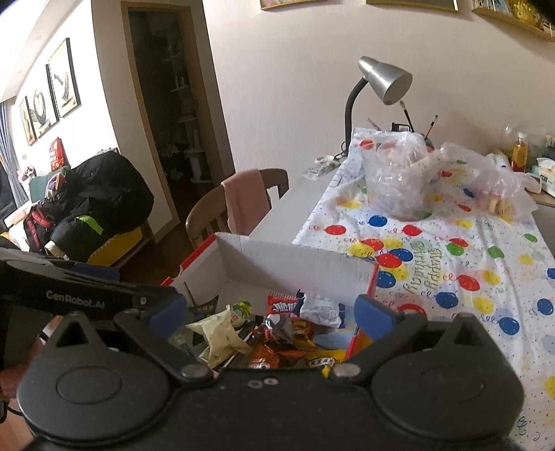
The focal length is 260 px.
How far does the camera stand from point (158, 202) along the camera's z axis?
209.3 centimetres

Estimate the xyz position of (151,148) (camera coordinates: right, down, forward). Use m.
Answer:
(-1.018, -0.736, 1.917)

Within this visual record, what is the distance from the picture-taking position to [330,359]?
304 mm

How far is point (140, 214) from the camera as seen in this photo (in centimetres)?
172.5

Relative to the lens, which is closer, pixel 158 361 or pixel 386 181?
pixel 158 361

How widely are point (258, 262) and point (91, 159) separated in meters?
1.811

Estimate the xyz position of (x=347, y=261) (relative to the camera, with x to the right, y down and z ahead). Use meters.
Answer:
(0.104, 0.035, 0.348)

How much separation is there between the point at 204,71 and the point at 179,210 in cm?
150.5

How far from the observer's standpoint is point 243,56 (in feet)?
3.165

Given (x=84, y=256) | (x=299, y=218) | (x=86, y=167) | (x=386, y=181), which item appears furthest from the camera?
(x=86, y=167)

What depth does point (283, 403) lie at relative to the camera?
0.046 metres

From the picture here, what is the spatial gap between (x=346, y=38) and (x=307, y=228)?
2.636ft

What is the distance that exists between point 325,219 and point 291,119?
2.136 ft

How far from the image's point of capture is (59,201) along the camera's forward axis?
1.326m

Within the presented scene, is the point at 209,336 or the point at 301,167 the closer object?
the point at 209,336

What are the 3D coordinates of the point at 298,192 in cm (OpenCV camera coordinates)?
(7.9, -13.3, 77.9)

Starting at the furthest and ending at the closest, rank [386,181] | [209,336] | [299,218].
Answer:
[299,218], [386,181], [209,336]

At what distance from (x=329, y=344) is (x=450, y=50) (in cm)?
108.5

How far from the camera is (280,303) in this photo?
0.391 m

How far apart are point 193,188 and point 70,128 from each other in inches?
68.34

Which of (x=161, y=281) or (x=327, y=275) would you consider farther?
(x=161, y=281)

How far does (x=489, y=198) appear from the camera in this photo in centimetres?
51.8

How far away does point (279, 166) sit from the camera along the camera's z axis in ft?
3.998
